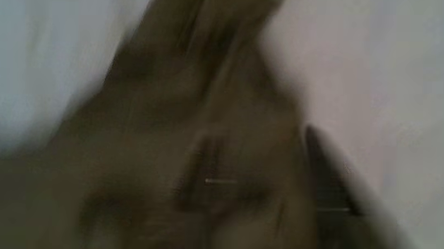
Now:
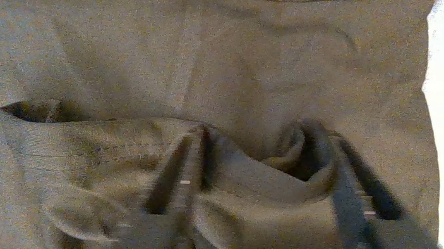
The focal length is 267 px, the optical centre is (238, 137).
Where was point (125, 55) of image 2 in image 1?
[144, 179]
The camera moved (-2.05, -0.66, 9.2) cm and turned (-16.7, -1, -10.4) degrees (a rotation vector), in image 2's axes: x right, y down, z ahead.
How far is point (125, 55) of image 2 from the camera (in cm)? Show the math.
Match in image 1: (144, 179)
Lens distortion: small
Without the rotation = (144, 179) rotated by (16.7, 1, 10.4) degrees = (150, 84)
Parallax in y = 84 - 55 = 29 px
Pixels from centre = 84 - 137 = -53 px
Depth = (focal length * move down - pixels from centre * move ahead) / parallax = (267 * (-0.66) - (-53) * 9.2) / 29 = (-176.22 - (-487.6)) / 29 = 311.38 / 29 = 10.7 cm
